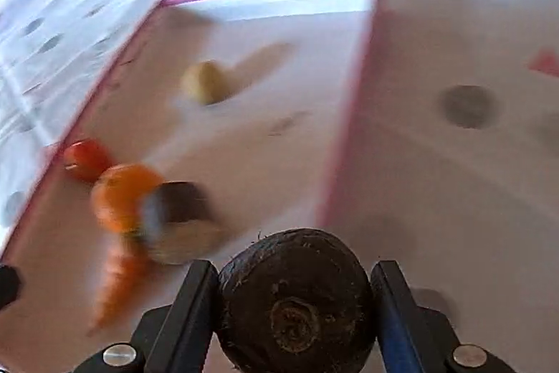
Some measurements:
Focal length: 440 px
- Taking the top-left corner as the origin, which would have the minimum y pixel coordinate, the dark round fruit at (292, 305) or the small tan round fruit at (204, 82)?
[A] the small tan round fruit
[B] the dark round fruit
- A
- A tray lid slides in from the camera's right side. Which is hidden last: the dark round fruit at (292, 305) or the small tan round fruit at (204, 82)?
[A] the small tan round fruit
[B] the dark round fruit
- A
- With view-space z negative in front of the camera, would the dark round fruit at (292, 305) or the small tan round fruit at (204, 82) have a z of greater magnitude? Pick the dark round fruit at (292, 305) or the small tan round fruit at (204, 82).
[A] the small tan round fruit
[B] the dark round fruit
- A
- Which sits closer to the frame's right border: the dark round fruit at (292, 305) or the small tan round fruit at (204, 82)?
[A] the small tan round fruit
[B] the dark round fruit
- B
